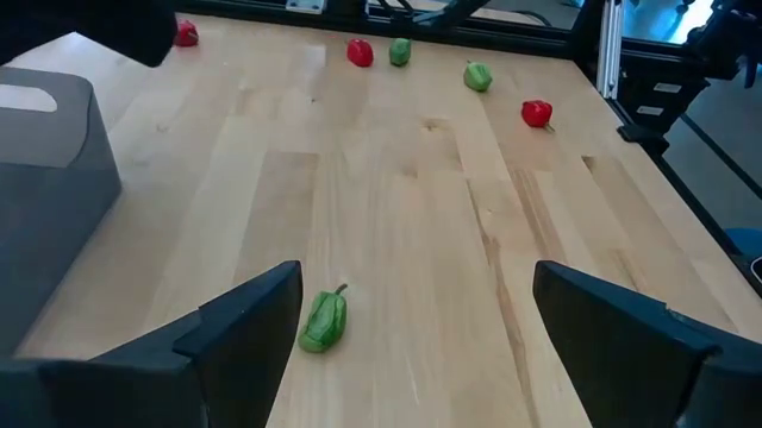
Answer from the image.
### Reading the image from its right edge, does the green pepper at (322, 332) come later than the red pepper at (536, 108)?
yes

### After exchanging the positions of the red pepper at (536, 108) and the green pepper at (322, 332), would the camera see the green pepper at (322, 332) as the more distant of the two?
yes

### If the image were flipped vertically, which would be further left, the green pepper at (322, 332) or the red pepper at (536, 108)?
the green pepper

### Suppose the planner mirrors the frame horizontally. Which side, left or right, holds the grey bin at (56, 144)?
right

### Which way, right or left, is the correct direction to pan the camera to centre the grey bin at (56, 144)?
left

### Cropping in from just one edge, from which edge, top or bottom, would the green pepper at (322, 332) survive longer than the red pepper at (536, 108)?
top

